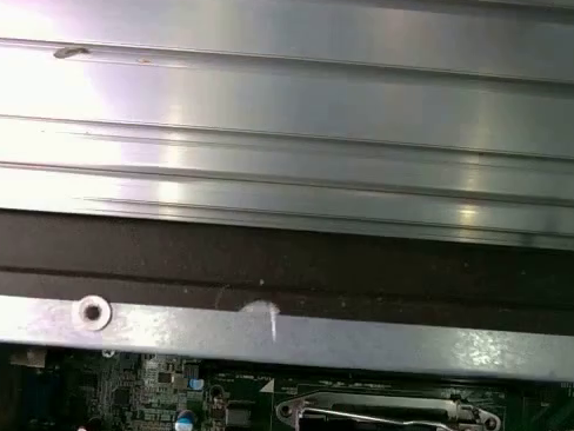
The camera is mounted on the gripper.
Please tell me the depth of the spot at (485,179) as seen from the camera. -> 24.8 centimeters from the camera.
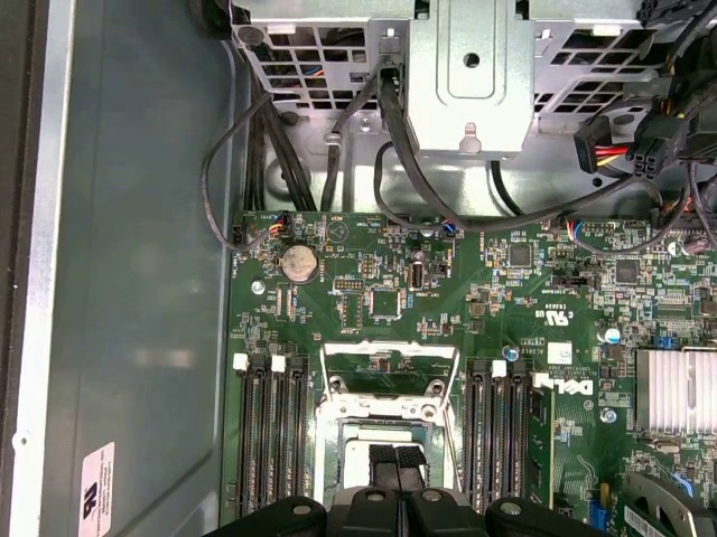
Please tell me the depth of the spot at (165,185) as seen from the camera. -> 18.2 centimeters from the camera.
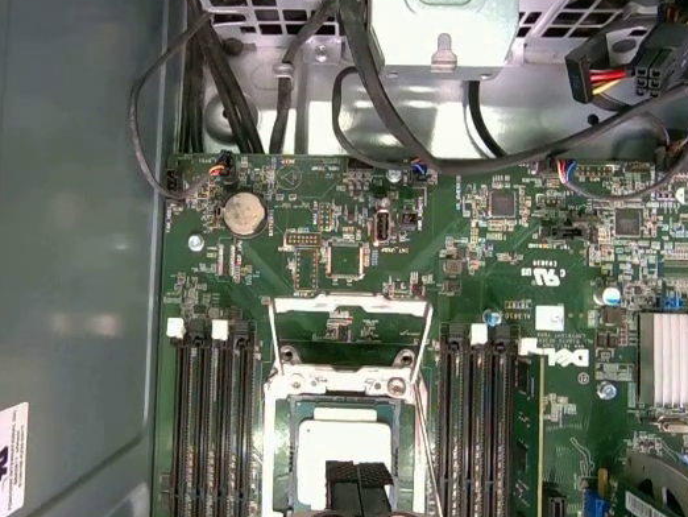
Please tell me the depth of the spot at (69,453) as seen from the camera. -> 17.0 centimeters from the camera.
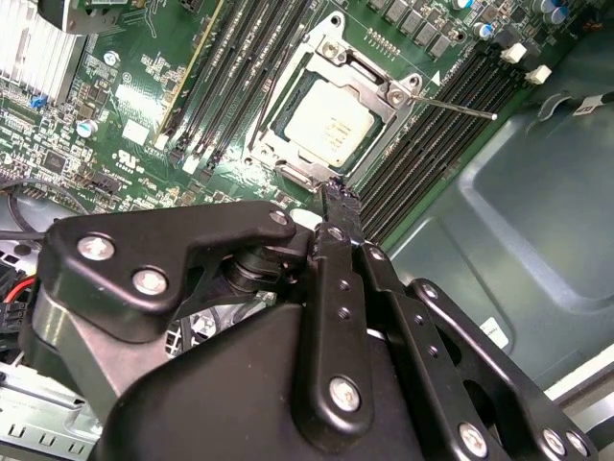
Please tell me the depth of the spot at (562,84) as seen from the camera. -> 20.9 centimeters from the camera.
